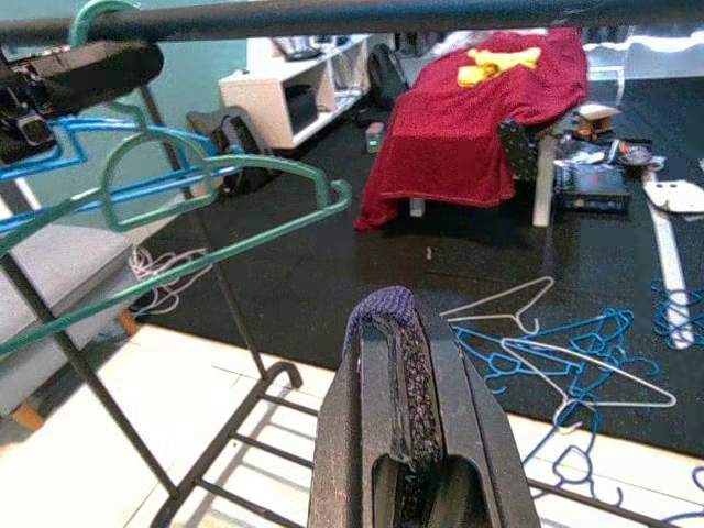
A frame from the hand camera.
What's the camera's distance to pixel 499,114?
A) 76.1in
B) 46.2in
B)
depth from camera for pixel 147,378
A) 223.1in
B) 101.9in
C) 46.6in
C)
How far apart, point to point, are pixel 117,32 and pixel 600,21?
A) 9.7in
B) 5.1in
A)
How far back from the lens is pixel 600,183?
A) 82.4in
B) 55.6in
B)
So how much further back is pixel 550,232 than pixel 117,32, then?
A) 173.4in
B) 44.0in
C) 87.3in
B)
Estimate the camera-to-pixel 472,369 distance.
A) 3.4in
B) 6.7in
A)
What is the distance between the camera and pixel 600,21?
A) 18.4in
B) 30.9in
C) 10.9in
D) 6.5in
D)
